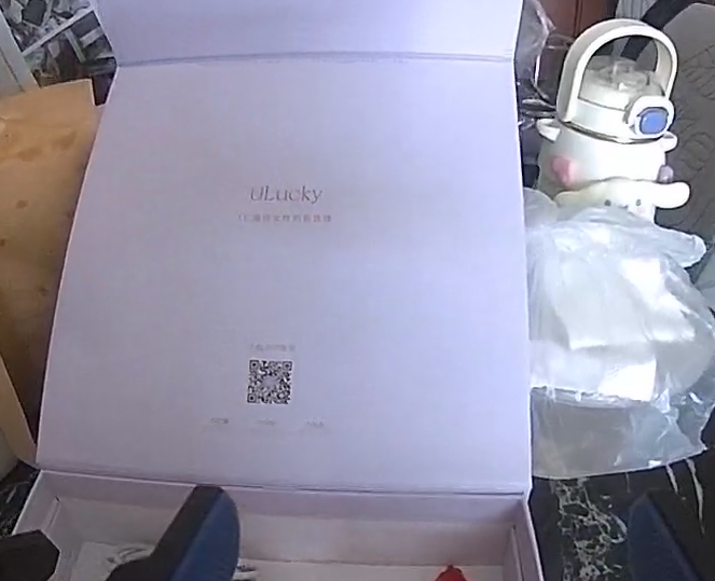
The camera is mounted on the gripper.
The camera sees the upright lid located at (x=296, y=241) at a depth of 304 mm.
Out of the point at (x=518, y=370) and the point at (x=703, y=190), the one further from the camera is the point at (x=703, y=190).
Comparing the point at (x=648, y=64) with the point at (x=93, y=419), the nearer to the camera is the point at (x=93, y=419).
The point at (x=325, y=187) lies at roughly 313 mm from the camera.
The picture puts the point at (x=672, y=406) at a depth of 287 mm.
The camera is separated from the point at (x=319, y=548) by 289 mm.
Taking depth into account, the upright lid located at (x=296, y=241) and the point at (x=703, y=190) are 412 mm apart.
